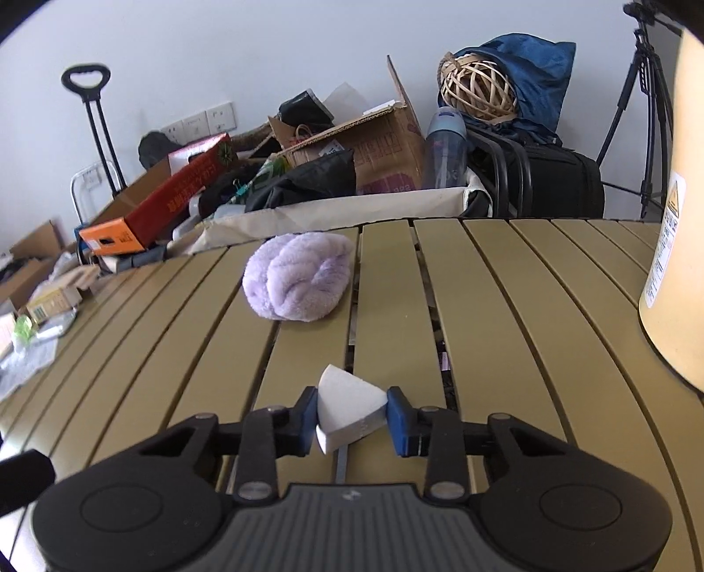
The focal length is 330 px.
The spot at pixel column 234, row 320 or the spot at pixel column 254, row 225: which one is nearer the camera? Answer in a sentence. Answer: Measured from the camera, the closer of the spot at pixel column 234, row 320 and the spot at pixel column 254, row 225 is the spot at pixel column 234, row 320.
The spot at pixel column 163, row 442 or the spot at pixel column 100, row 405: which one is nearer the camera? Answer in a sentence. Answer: Measured from the camera, the closer of the spot at pixel column 163, row 442 and the spot at pixel column 100, row 405 is the spot at pixel column 163, row 442.
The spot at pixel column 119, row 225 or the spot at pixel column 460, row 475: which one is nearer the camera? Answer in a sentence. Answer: Measured from the camera, the closer of the spot at pixel column 119, row 225 and the spot at pixel column 460, row 475 is the spot at pixel column 460, row 475.
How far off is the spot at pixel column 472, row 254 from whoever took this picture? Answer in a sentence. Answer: The range from the camera to the spot at pixel column 472, row 254 is 0.297 metres.
